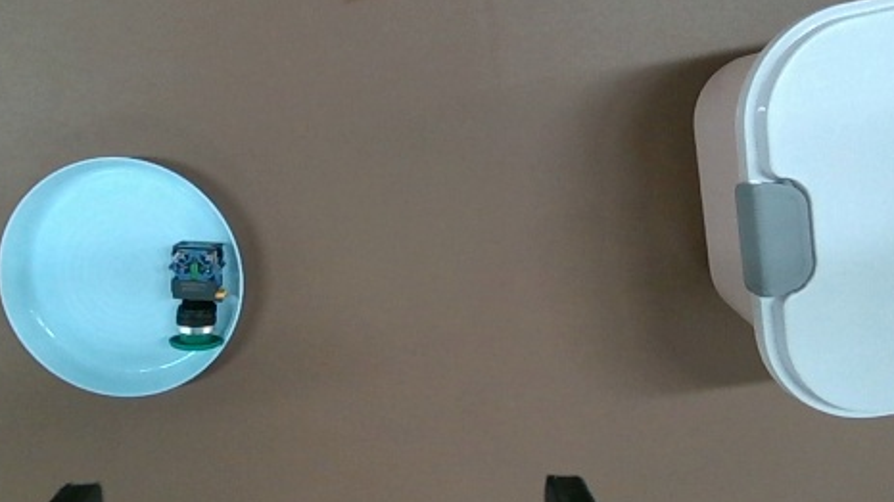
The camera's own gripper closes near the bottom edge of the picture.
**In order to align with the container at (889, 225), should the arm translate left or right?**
Right.

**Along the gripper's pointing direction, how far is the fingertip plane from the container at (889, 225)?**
23.5 cm.

